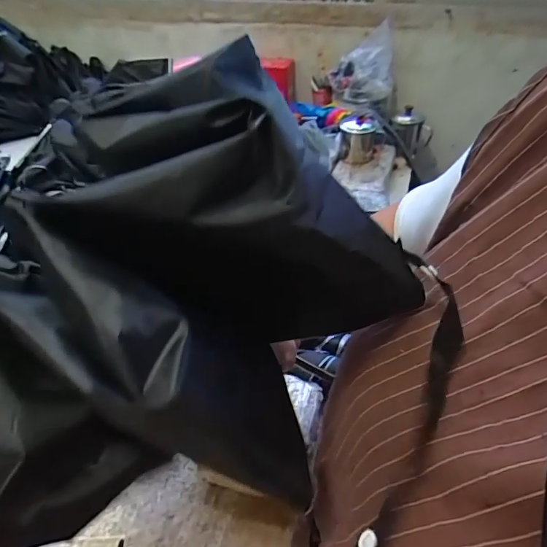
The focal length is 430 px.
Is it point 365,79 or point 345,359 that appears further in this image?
point 365,79

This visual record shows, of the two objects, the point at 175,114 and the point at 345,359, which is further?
the point at 345,359

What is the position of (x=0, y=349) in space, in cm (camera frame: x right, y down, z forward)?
(-14.4, 4.0, 22.5)

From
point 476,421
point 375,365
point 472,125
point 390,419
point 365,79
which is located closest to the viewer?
point 476,421

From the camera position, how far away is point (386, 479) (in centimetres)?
22.5

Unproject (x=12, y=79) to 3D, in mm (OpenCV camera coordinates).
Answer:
(-776, -575, 1263)

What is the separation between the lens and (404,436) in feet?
0.742

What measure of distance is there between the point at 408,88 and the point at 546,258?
3.879 ft

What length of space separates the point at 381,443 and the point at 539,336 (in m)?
0.100

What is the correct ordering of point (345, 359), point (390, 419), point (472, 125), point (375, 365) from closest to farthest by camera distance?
point (390, 419) < point (375, 365) < point (345, 359) < point (472, 125)

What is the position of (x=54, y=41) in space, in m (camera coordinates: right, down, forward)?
(-0.780, -0.826, 1.514)

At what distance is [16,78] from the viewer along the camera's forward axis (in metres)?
1.270

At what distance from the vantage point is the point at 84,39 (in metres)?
1.354

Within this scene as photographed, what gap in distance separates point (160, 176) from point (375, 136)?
36.83 inches

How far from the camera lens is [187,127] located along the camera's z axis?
0.667ft

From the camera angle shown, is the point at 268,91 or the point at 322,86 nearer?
the point at 268,91

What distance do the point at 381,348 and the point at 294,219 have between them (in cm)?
11.9

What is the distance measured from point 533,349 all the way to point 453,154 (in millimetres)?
1228

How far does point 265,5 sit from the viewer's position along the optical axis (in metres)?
1.242

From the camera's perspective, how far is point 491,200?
0.849 ft

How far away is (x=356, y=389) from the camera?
277 mm

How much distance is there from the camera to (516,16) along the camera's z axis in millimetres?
1083

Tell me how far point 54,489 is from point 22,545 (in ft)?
0.087
